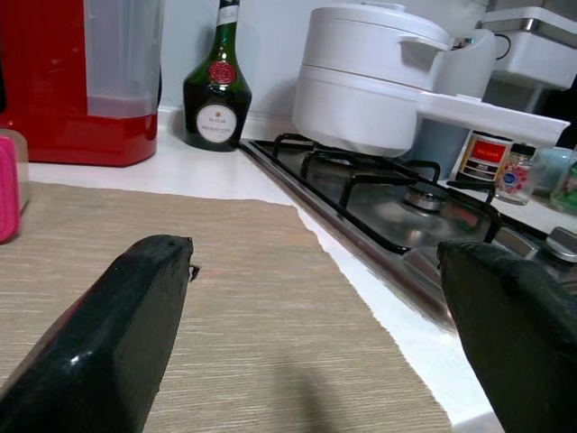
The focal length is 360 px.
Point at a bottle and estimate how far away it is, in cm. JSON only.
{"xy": [217, 92], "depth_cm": 51.7}
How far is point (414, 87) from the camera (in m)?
0.468
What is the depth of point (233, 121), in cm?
54.2
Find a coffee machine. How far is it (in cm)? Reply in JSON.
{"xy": [81, 59], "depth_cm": 34.5}
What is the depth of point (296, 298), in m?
0.223
